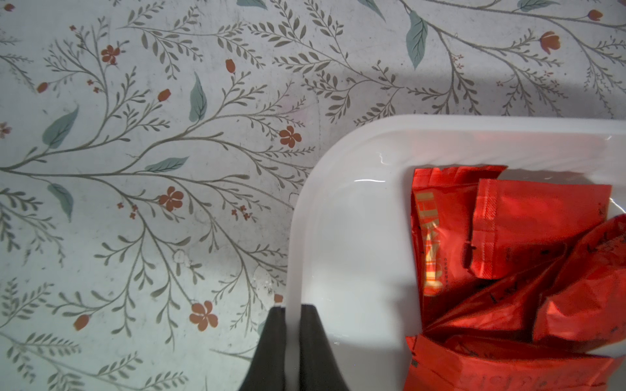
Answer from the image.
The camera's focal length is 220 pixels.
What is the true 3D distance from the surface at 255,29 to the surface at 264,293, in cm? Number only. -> 17.4
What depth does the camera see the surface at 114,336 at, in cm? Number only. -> 14.6
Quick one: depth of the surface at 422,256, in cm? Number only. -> 13.7
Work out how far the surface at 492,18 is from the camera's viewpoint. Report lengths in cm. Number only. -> 15.8
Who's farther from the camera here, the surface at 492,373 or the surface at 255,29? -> surface at 255,29
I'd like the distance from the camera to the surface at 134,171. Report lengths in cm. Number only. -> 15.2
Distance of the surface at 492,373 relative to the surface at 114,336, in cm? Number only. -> 22.2
